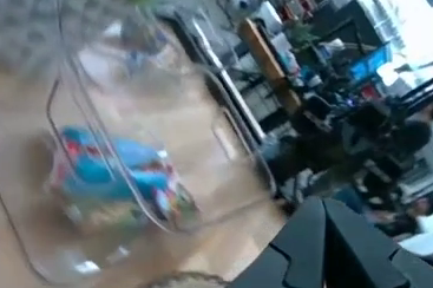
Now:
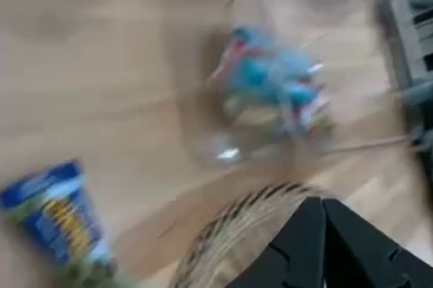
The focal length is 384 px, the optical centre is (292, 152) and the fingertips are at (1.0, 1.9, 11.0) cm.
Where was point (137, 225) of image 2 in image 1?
out of view
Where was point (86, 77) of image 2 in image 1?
out of view
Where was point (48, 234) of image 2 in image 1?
out of view
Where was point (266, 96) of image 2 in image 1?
[113, 191]
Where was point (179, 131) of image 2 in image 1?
[19, 257]
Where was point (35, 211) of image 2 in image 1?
out of view
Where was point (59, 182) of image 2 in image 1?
out of view
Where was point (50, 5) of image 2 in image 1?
out of view
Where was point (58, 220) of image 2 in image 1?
out of view
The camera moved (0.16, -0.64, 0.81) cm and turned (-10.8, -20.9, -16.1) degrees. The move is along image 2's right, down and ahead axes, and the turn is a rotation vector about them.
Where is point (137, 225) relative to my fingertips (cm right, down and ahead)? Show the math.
In image 1: out of view, so can't triangulate
Depth ≈ 25.3 cm
Right of the camera = (x - centre x) × depth / focal length = (137 - 292) × 25.3 / 384 = -10.2 cm
Down from the camera = (y - centre y) × depth / focal length = (225 - 152) × 25.3 / 384 = 4.8 cm
Offset = (right, down, depth) - fingertips = (-10.2, 4.8, 25.3) - (1.0, 1.9, 11.0) = (-11.2, 2.9, 14.3) cm
Is that point where the fingertips would close? no
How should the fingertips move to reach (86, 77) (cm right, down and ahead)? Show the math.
In image 1: out of view, so can't triangulate
Depth ≈ 24.6 cm
Right of the camera = (x - centre x) × depth / focal length = (86 - 292) × 24.6 / 384 = -13.2 cm
Down from the camera = (y - centre y) × depth / focal length = (77 - 152) × 24.6 / 384 = -4.8 cm
Offset = (right, down, depth) - fingertips = (-13.2, -4.8, 24.6) - (1.0, 1.9, 11.0) = (-14.2, -6.7, 13.6) cm
Is that point where the fingertips would close? no
